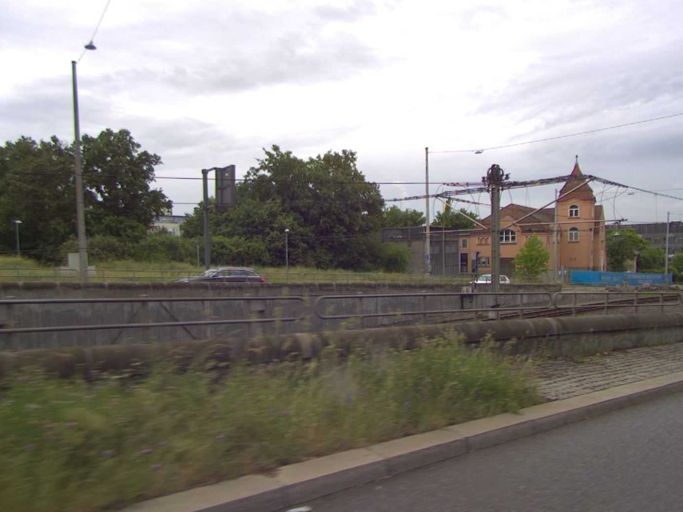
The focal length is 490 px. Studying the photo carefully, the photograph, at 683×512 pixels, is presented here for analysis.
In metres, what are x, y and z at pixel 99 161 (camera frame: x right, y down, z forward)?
(-22.89, -8.65, 44.61)

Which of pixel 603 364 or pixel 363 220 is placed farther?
pixel 363 220

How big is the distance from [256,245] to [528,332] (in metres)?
42.0

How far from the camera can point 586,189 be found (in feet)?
274

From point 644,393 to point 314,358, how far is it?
14.0ft

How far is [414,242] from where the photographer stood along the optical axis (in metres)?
65.1

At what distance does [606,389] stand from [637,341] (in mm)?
4749

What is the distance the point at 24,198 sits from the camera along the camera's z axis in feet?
143

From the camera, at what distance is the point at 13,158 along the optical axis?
44905mm

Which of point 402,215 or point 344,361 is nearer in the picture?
point 344,361

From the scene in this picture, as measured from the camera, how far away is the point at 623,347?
9.44m

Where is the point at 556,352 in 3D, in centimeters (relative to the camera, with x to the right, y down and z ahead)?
(351, 153, 835)

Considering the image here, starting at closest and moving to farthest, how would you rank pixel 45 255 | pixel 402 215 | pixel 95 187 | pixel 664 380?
pixel 664 380, pixel 45 255, pixel 95 187, pixel 402 215

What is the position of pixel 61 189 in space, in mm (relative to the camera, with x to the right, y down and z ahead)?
(-25266, -5807, 42268)

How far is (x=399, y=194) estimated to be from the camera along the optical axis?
22908 mm

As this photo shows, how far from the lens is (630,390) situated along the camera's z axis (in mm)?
6277

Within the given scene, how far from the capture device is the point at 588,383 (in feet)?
20.8

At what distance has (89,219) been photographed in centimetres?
4101

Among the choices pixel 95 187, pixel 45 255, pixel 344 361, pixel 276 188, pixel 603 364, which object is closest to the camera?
pixel 344 361

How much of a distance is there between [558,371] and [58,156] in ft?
149

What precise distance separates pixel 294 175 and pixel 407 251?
51.5 ft

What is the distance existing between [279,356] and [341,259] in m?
51.4

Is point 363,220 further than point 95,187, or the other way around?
point 363,220
